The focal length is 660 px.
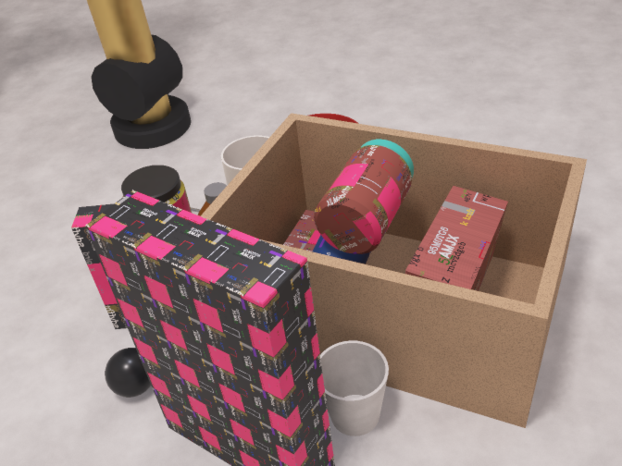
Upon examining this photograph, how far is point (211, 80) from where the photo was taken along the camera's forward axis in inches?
53.58

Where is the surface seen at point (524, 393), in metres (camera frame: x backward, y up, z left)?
(-0.655, -0.160, -0.213)

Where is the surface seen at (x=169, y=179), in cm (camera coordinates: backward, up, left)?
(-85.9, 6.9, 18.3)

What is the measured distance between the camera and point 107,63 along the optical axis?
1095 mm

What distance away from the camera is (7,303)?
910 millimetres

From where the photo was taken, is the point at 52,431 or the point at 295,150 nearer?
the point at 52,431

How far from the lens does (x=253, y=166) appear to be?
2.640 feet

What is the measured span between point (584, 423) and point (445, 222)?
257 mm

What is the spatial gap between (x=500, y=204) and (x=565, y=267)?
0.515 ft

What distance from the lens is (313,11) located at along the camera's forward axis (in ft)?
5.212

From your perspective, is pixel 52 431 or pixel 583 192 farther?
pixel 583 192

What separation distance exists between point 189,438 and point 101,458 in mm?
96

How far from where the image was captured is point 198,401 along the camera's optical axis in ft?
2.080

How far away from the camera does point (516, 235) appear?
0.846 m

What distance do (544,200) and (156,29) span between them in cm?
112.6

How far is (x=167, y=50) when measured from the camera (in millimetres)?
1159

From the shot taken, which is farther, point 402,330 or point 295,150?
point 295,150

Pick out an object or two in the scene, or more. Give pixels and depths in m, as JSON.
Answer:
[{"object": "box", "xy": [219, 332], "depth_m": 0.519}, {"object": "cup", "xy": [351, 380], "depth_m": 0.726}, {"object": "ball", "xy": [126, 374], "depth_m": 0.734}, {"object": "jar", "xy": [365, 197], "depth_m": 0.699}]
